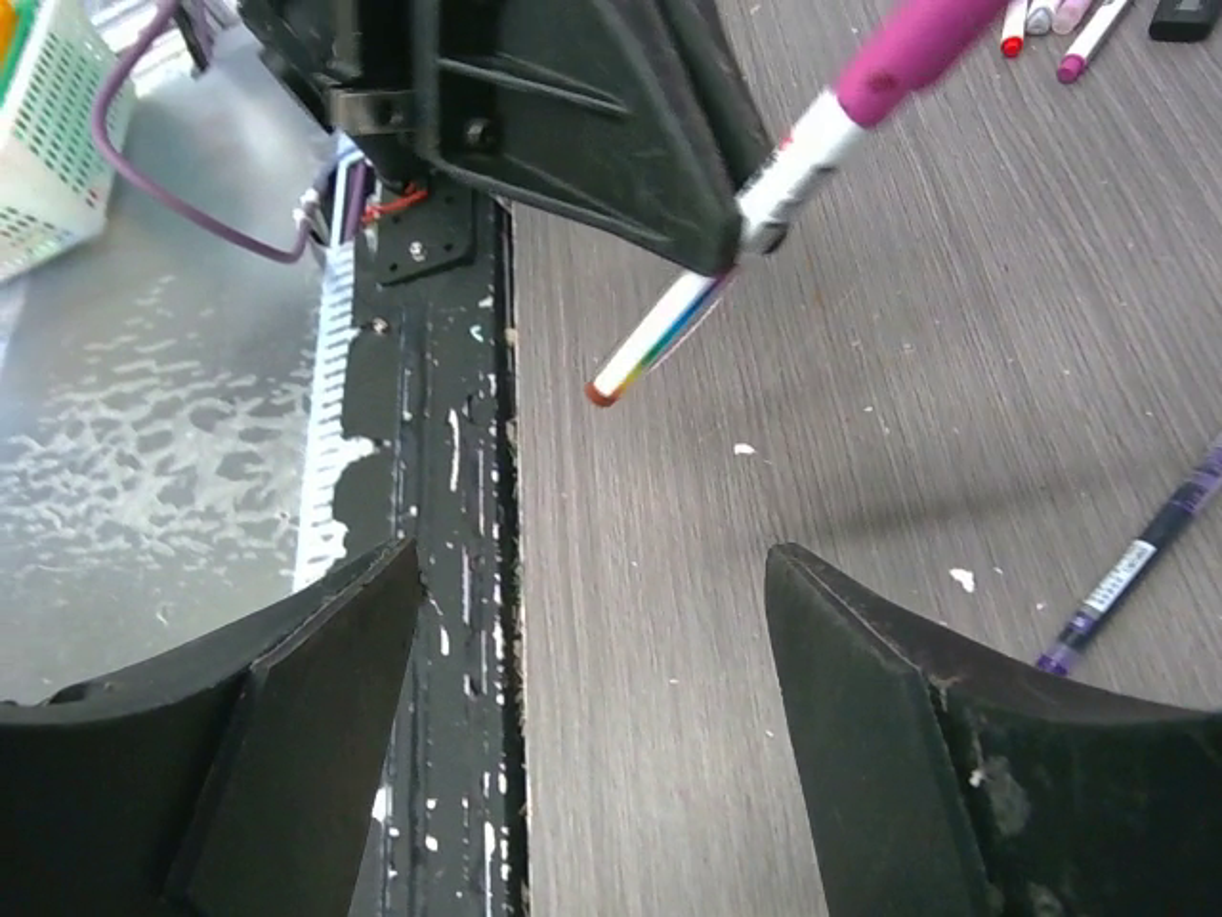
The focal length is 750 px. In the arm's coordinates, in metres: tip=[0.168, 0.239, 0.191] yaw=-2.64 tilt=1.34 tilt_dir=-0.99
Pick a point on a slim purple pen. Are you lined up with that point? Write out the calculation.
Slim purple pen: pixel (923, 37)
Spot straight below the gripper: (742, 698)
Gap right in the picture ≈ 0.070 m
Gap up in the picture ≈ 0.053 m
Picture right, in the arm's axes = (cos(yaw), sin(yaw)) = (cos(-2.64), sin(-2.64)) = (-0.877, -0.481)
Picture up, in the arm's axes = (-sin(yaw), cos(yaw)) = (0.481, -0.877)
Move = gap right * picture right + gap up * picture up = 0.070 * (-0.877, -0.481) + 0.053 * (0.481, -0.877) = (-0.036, -0.080) m
New position = tip + move = (0.168, 0.239) + (-0.036, -0.080) = (0.132, 0.159) m
Length of the move = sqrt((-0.036)^2 + (-0.080)^2) = 0.088 m
Lined up (within 0.02 m)? 0.088 >= 0.02, so no
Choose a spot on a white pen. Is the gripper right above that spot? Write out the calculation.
White pen: pixel (1089, 42)
Spot straight below the gripper: (742, 698)
Gap right in the picture ≈ 0.191 m
Gap up in the picture ≈ 0.284 m
Picture right, in the arm's axes = (cos(yaw), sin(yaw)) = (cos(-2.64), sin(-2.64)) = (-0.877, -0.481)
Picture up, in the arm's axes = (-sin(yaw), cos(yaw)) = (0.481, -0.877)
Move = gap right * picture right + gap up * picture up = 0.191 * (-0.877, -0.481) + 0.284 * (0.481, -0.877) = (-0.031, -0.341) m
New position = tip + move = (0.168, 0.239) + (-0.031, -0.341) = (0.137, -0.102) m
Length of the move = sqrt((-0.031)^2 + (-0.341)^2) = 0.342 m
Lined up (within 0.02 m)? 0.342 >= 0.02, so no
